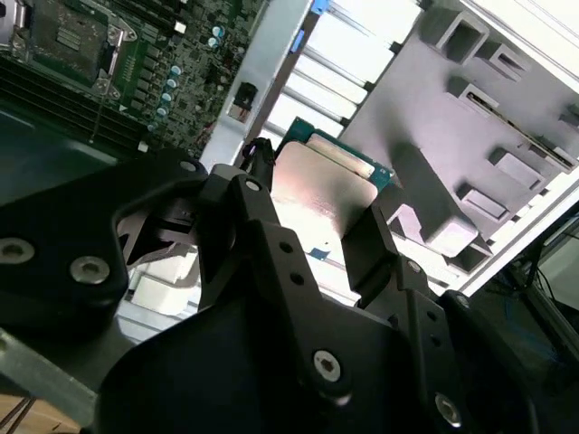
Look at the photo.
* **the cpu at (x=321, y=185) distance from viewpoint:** 0.14 m
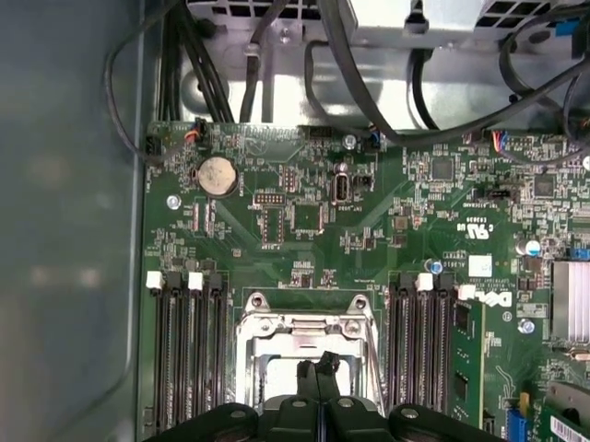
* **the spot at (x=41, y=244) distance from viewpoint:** 0.12 m
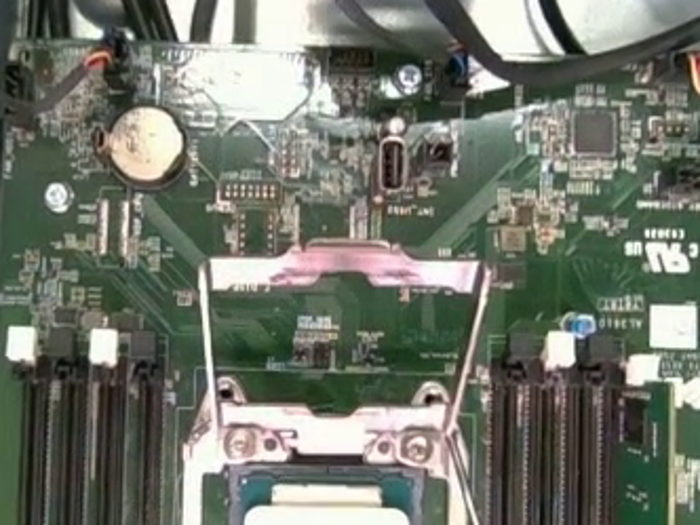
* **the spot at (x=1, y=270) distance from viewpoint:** 0.22 m
